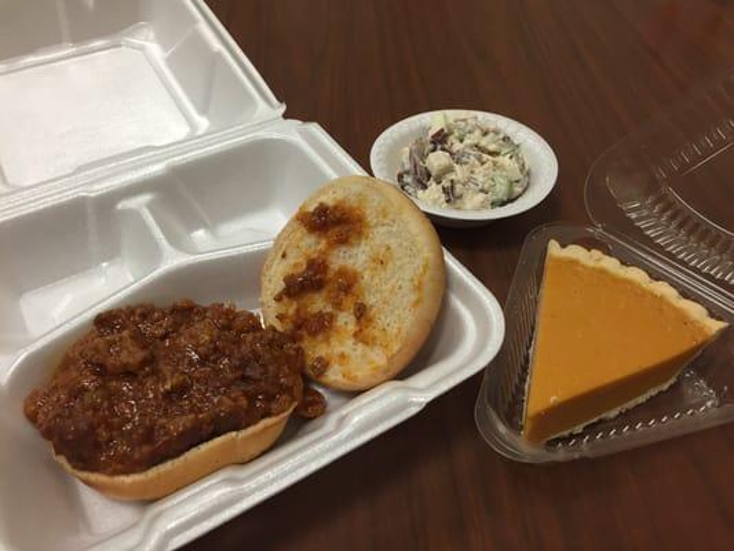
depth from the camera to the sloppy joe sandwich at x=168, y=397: 349 mm
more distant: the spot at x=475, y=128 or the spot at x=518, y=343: the spot at x=475, y=128
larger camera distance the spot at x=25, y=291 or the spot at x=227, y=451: the spot at x=25, y=291
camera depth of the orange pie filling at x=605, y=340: 392 mm
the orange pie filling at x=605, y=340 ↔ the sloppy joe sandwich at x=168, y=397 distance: 192 mm
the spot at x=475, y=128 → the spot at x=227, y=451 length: 231 mm
